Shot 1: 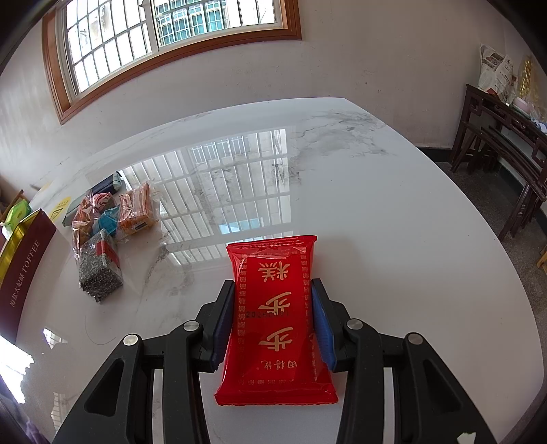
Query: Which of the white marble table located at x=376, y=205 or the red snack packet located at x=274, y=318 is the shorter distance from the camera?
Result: red snack packet
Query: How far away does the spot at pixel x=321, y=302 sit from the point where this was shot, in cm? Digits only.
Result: 9.3
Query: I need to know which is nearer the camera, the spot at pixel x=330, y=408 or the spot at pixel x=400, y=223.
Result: spot at pixel x=330, y=408
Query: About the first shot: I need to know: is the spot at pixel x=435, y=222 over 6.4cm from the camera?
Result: Yes
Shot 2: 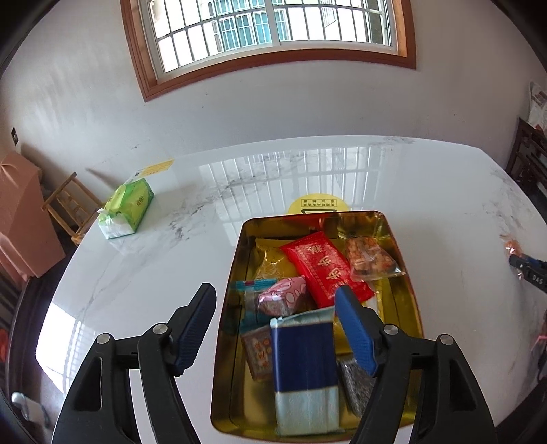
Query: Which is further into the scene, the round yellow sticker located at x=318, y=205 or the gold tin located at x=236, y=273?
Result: round yellow sticker
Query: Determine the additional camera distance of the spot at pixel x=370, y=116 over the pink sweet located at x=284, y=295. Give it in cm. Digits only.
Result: 78.1
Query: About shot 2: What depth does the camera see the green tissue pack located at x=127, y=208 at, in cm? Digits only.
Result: 35.1
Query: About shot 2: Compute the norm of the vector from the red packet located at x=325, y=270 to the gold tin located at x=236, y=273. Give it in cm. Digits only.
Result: 9.2
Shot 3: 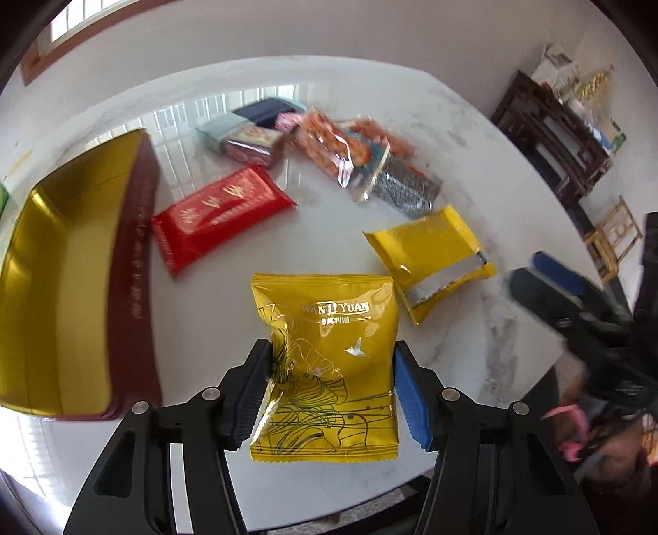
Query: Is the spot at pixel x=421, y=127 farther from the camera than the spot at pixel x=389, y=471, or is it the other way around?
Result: spot at pixel x=421, y=127
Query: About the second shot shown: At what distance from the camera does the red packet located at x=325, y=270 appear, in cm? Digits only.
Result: 21.1
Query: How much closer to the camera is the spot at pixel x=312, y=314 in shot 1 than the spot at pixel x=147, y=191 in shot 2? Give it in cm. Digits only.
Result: 31.6
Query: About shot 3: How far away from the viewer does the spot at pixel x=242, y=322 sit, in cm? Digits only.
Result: 15.2
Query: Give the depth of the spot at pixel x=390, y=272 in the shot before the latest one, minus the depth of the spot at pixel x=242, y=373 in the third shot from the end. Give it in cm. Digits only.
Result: 9.8
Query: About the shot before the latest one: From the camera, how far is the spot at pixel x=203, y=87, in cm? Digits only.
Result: 85.5
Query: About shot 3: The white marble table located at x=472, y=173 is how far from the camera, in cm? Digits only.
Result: 27.6
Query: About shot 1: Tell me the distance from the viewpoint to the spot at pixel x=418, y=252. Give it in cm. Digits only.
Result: 13.8
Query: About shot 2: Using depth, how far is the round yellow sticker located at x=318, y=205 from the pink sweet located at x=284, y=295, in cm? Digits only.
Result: 19.6
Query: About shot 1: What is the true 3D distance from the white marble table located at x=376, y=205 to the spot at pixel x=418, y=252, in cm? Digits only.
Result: 6.0
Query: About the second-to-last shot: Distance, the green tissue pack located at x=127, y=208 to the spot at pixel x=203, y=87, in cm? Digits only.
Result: 85.9
